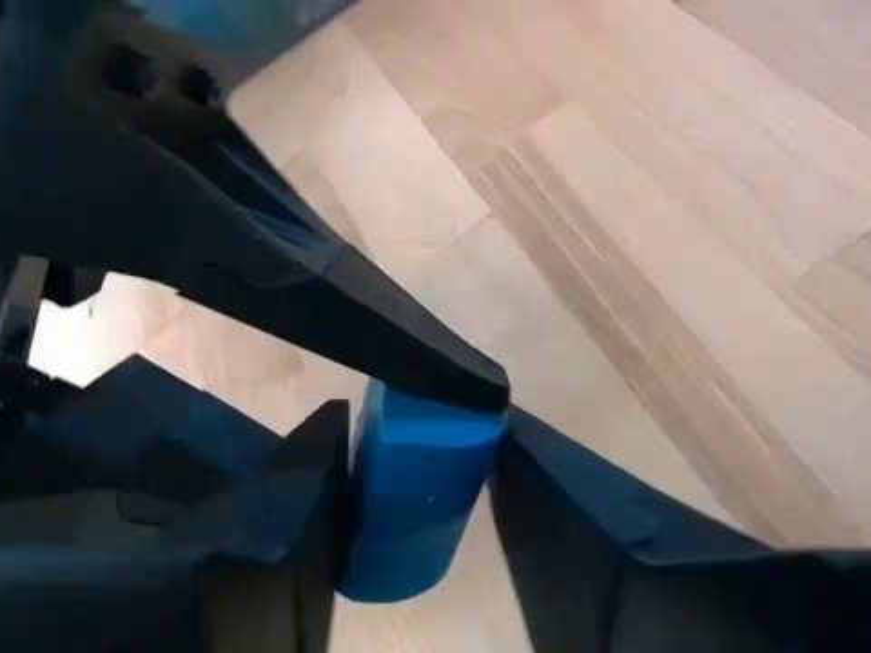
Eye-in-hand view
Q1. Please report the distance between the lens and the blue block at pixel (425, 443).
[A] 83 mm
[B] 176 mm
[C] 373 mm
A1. A

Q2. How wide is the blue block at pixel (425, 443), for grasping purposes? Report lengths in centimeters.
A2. 1.9 cm

